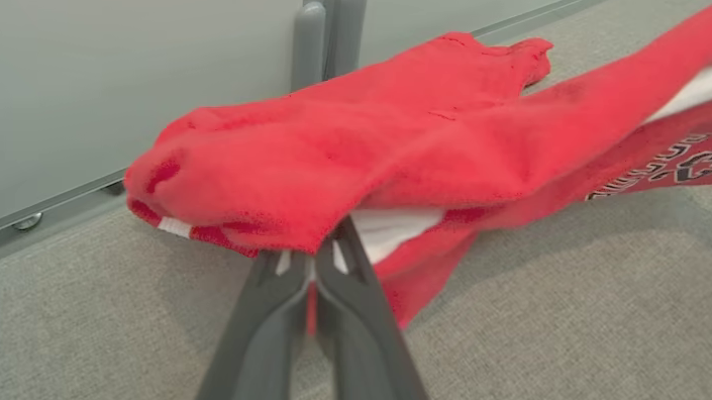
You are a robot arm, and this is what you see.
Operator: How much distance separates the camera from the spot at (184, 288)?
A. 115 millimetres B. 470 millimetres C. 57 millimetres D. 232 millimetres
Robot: D
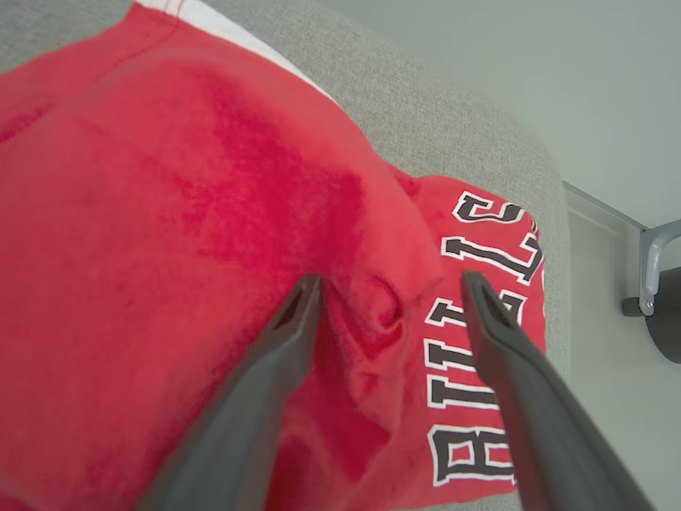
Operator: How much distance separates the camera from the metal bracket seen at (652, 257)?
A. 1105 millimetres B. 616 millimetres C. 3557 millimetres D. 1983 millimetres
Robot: B
